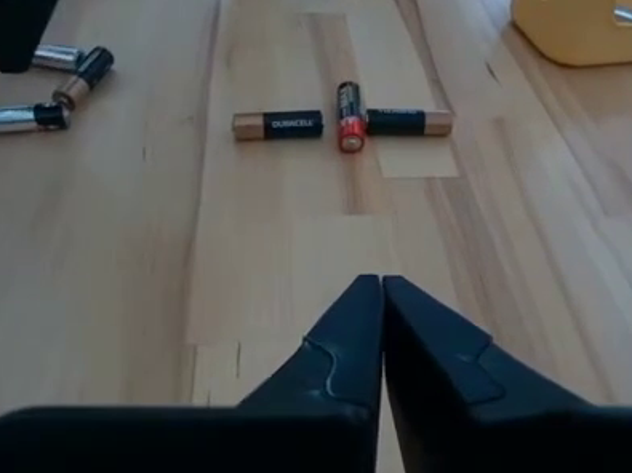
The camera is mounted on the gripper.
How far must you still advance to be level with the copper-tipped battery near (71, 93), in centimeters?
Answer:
19.4
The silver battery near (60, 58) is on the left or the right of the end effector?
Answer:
left
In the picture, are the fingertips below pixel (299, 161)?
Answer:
yes
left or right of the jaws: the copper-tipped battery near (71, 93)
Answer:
left
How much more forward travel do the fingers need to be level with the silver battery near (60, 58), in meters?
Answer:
0.227
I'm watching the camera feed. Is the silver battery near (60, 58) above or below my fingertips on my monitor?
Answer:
above
